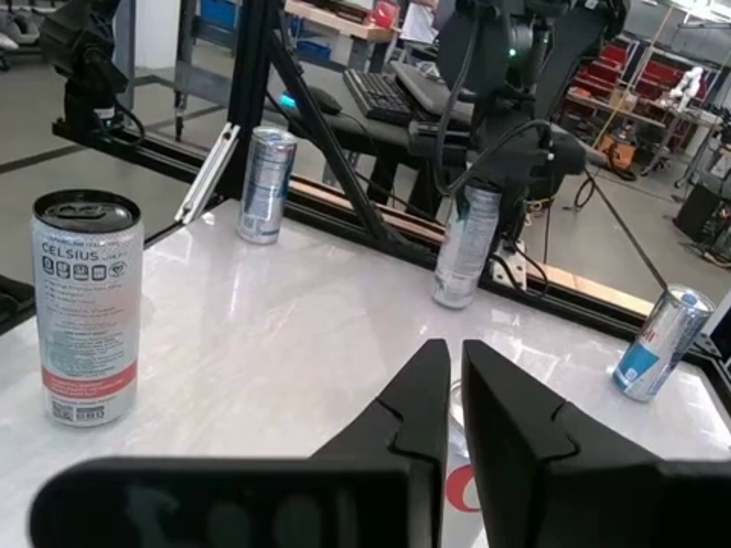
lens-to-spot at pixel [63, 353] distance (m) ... 0.323
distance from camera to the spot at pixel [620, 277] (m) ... 3.169
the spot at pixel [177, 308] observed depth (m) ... 0.498
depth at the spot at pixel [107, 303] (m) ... 0.312
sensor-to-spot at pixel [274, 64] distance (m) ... 0.635
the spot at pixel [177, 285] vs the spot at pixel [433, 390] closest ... spot at pixel [433, 390]
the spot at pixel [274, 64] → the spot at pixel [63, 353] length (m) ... 0.449
